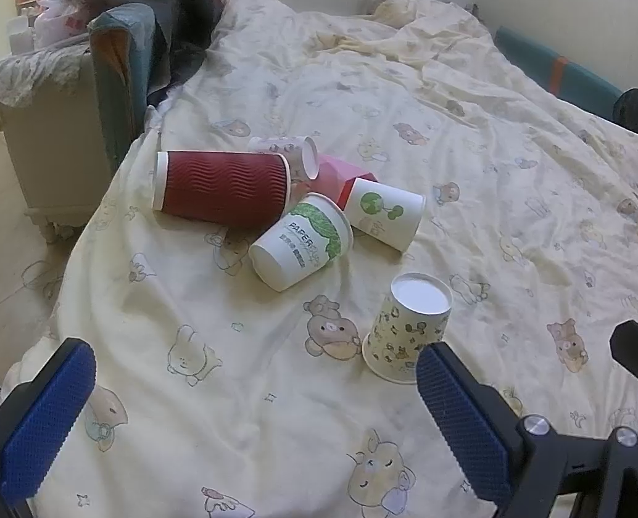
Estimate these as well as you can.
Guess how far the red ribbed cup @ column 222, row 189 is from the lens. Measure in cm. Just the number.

34.8

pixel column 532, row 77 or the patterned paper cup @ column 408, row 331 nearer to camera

patterned paper cup @ column 408, row 331

